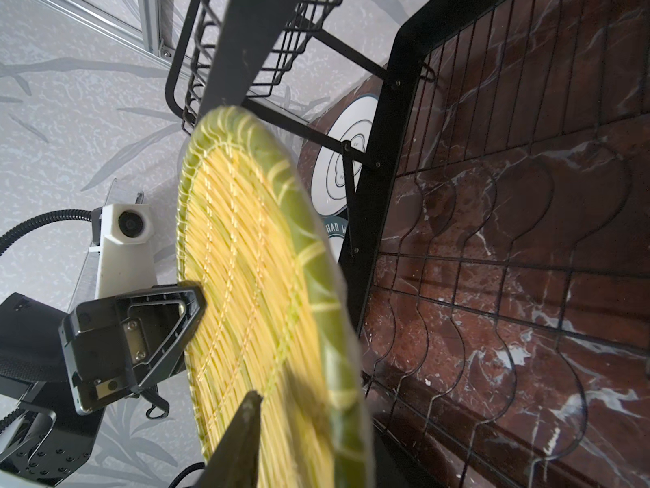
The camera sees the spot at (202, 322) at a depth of 17.7 centimetres.
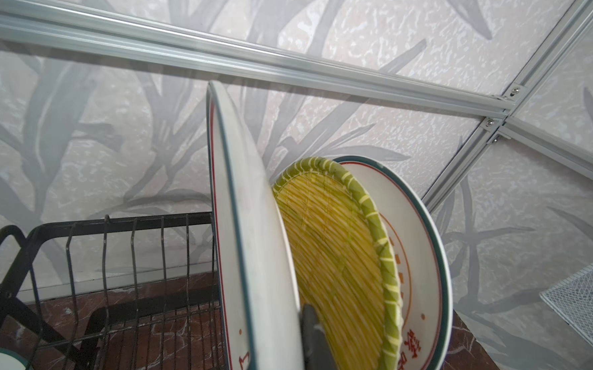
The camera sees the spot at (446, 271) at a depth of 12.6 centimetres.
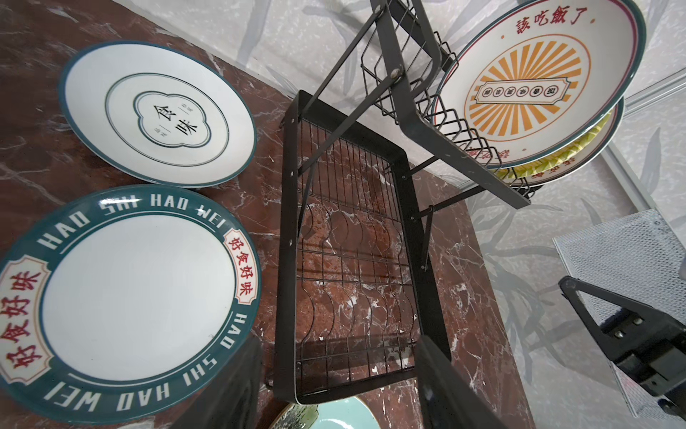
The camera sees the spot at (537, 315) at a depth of 68.3 centimetres.
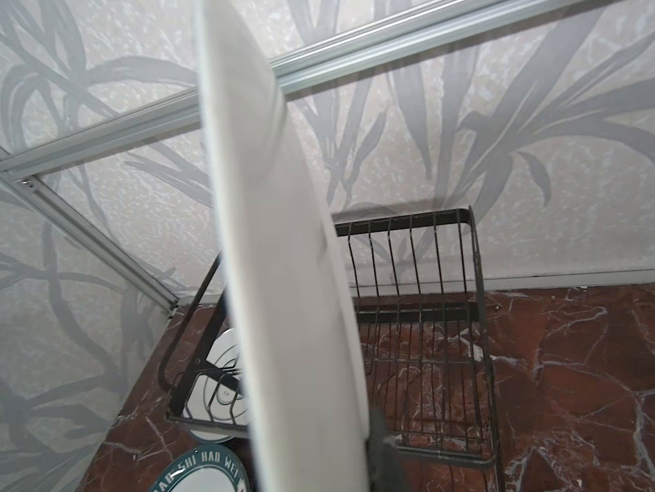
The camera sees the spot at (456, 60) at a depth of 31.8 centimetres.
